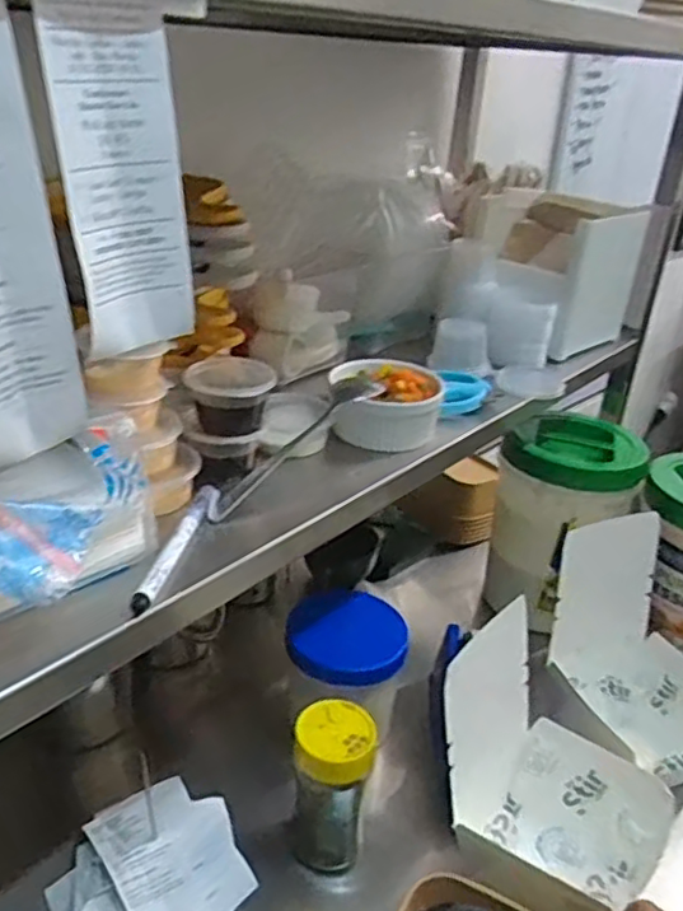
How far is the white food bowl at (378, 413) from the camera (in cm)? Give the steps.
Edge pixels: (330, 391), (443, 391)
Real span parallel to the image plane ≈ 9.8 cm
Span in pixels = 443 - 330 = 113 px
Focal length ≈ 780 px
Distance = focal length × real span / span in pixels = 780 × 9.8 / 113 = 67.6 cm
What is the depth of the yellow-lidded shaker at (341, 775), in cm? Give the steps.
Edge pixels: (336, 698), (336, 874)
Real span parallel to the image plane ≈ 15.0 cm
Span in pixels = 874 - 698 = 176 px
Distance = focal length × real span / span in pixels = 780 × 15.0 / 176 = 66.5 cm
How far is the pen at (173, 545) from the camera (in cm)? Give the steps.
Edge pixels: (214, 487), (133, 617)
Real span parallel to the image plane ≈ 9.9 cm
Span in pixels = √((214 - 133)² + (617 - 487)²) = 153 px
Distance = focal length × real span / span in pixels = 780 × 9.9 / 153 = 50.5 cm
